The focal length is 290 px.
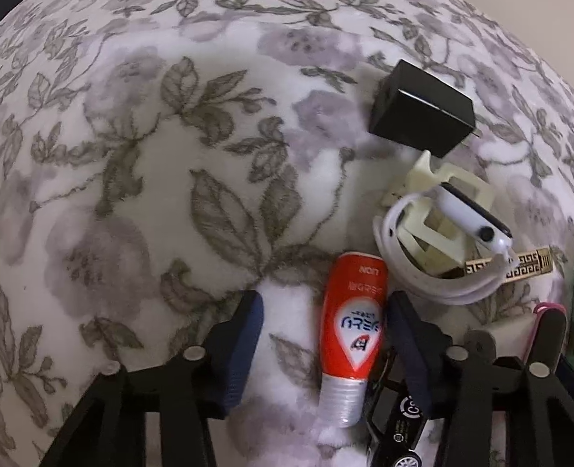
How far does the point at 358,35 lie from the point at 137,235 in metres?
0.201

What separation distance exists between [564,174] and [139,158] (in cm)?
33.2

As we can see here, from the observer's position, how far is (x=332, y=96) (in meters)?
0.164

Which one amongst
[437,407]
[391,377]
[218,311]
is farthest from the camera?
[218,311]

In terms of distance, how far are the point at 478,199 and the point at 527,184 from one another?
0.095 metres

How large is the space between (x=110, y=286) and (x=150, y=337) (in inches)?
1.24

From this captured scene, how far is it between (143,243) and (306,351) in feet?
0.300

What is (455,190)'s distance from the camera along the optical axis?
0.097 metres

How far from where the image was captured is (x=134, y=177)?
5.47 inches

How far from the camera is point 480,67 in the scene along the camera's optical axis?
19.6cm

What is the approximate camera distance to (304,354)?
12.2cm

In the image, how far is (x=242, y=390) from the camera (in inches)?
3.36

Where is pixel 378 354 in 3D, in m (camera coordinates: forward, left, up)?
(0.113, -0.038, -0.052)

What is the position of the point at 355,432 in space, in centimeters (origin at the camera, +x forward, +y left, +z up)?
(11.3, -2.9, -9.5)

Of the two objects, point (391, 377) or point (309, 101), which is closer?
point (391, 377)

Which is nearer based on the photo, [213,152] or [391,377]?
[391,377]

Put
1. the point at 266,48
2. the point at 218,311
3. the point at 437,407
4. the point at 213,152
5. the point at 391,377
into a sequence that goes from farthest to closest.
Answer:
the point at 266,48 > the point at 213,152 > the point at 218,311 > the point at 391,377 > the point at 437,407

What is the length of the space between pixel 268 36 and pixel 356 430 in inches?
9.48

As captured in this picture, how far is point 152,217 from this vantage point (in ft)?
0.440

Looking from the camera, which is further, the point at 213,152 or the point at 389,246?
the point at 213,152

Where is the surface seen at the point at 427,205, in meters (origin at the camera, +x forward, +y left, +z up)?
(0.118, -0.062, 0.012)

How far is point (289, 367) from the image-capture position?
12.0 centimetres

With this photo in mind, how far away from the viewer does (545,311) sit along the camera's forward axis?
3.88 inches
